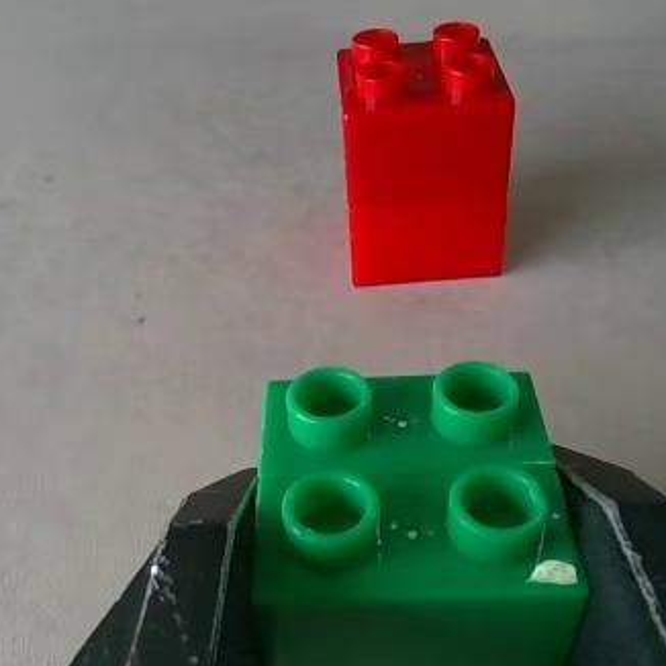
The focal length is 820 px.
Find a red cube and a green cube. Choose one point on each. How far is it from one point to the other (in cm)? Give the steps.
Red cube: pixel (425, 156), depth ≈ 14.5 cm
Green cube: pixel (409, 564), depth ≈ 7.5 cm
Difference across the image ≈ 6.3 cm
Depth difference = 14.5 - 7.5 = 7.0 cm
Distance = sqrt(difference across the image^2 + depth difference^2) = sqrt(6.3^2 + 7.0^2) = 9.4 cm
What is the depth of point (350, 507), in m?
0.079
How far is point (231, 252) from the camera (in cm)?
17.1
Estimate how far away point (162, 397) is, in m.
0.141
